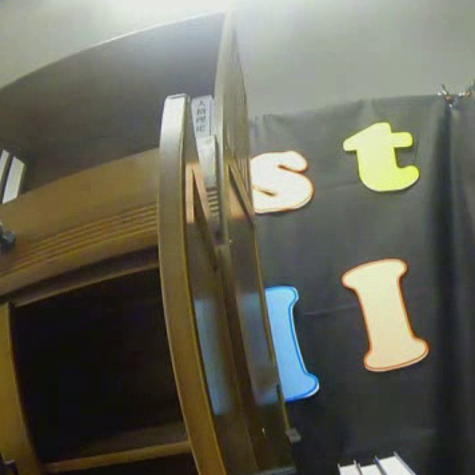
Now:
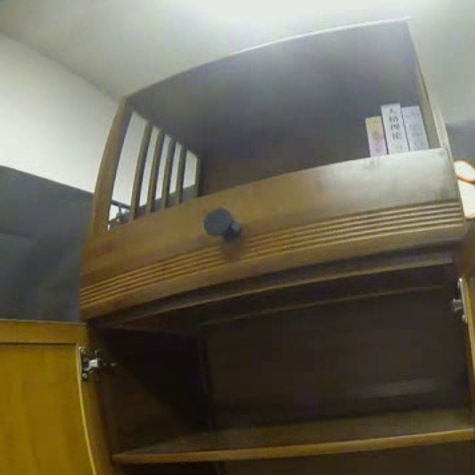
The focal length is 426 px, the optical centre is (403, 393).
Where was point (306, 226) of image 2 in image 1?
[71, 230]
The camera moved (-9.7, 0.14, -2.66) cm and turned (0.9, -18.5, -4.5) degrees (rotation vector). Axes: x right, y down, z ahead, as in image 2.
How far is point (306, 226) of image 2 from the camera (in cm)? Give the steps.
In image 1: (71, 230)
Lens distortion: too large to triangulate
Estimated depth: about 39.9 cm
